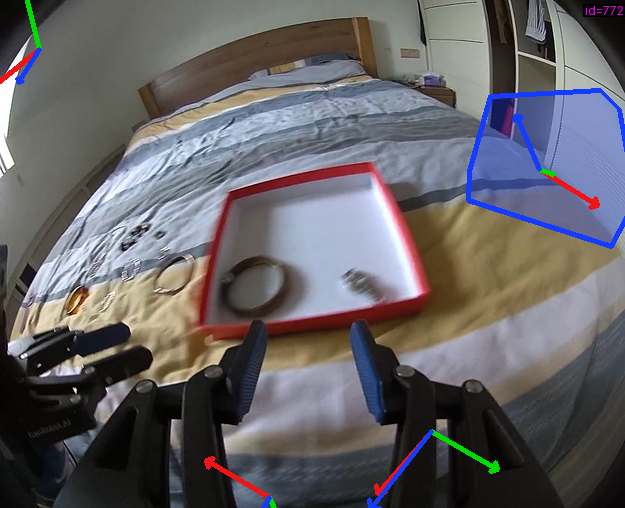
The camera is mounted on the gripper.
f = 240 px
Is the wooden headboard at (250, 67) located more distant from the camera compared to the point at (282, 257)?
Yes.

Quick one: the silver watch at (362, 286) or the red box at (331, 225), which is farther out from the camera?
red box

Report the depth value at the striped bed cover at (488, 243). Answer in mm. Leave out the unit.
215

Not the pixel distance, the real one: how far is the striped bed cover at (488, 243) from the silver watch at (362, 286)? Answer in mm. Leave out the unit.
159

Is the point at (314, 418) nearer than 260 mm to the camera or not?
Yes.

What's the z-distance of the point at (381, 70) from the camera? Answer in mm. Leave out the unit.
1363

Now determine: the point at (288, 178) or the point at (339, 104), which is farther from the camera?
point at (339, 104)

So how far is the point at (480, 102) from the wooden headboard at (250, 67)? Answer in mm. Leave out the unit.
1591

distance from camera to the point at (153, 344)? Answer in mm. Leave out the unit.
223

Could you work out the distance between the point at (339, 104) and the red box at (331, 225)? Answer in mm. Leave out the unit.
650

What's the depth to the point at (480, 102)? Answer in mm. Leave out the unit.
951

